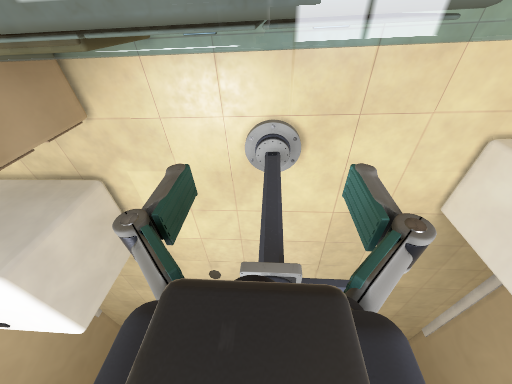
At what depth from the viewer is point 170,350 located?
2.9cm

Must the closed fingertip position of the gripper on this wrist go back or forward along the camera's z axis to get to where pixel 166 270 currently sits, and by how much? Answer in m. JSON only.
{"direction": "back", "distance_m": 0.059}

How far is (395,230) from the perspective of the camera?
3.43 inches

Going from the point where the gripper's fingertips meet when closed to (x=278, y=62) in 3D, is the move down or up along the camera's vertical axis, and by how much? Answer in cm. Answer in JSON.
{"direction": "up", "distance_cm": 65.3}

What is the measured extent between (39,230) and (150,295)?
2190mm

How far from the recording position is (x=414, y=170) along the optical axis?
4.716ft

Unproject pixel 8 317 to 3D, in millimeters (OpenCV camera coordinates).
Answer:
(-1578, 800, 1354)

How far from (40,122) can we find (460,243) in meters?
3.11

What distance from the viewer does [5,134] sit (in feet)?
3.01

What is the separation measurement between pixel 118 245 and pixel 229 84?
5.348 feet

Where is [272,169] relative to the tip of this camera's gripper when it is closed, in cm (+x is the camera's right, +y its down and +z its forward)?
(8.1, -11.3, 100.8)

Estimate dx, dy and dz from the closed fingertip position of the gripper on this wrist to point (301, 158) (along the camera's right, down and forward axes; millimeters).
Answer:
(300, -218, 1300)

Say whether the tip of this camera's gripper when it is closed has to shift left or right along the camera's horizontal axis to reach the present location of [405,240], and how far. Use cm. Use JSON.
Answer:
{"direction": "right", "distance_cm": 5.0}

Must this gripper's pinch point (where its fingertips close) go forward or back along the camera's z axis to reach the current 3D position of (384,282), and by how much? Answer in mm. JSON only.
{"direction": "back", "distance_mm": 60}

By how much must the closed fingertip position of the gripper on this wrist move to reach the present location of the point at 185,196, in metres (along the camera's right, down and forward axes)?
(-0.050, 0.011, -0.008)

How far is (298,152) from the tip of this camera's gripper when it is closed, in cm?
127.2

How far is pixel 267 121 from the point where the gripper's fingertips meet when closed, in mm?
1202

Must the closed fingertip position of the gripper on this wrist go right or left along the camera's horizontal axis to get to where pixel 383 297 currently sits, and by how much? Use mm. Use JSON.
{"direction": "right", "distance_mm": 37}

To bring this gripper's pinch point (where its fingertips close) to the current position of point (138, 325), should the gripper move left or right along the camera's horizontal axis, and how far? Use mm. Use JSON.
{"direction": "left", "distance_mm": 36}

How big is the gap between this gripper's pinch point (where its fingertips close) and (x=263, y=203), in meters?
0.83
